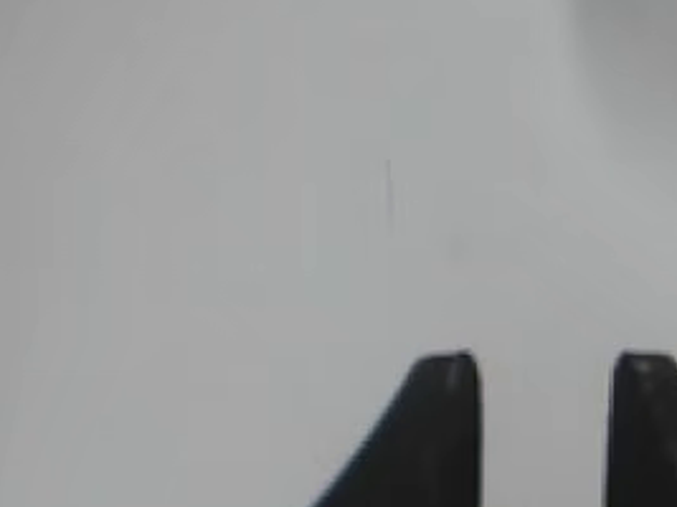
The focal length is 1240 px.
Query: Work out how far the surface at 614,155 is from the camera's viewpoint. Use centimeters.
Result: 50.8 centimeters
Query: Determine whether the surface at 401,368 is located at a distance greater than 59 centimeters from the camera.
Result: no
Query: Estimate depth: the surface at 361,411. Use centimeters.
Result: 44.9 centimeters
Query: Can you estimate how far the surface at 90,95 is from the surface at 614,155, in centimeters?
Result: 23.1 centimeters
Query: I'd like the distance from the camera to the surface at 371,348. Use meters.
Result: 0.464 meters
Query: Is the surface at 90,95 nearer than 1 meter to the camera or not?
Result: yes
